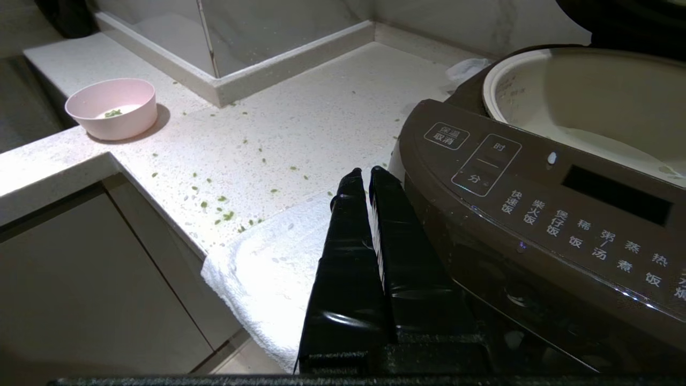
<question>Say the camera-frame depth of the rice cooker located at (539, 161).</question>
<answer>17.2cm</answer>
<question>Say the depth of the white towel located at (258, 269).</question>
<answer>34.7cm</answer>
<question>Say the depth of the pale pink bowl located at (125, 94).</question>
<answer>55.5cm</answer>
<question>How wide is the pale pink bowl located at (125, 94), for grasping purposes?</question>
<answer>11.9cm</answer>
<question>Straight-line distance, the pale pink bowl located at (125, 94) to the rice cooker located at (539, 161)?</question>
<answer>61.3cm</answer>
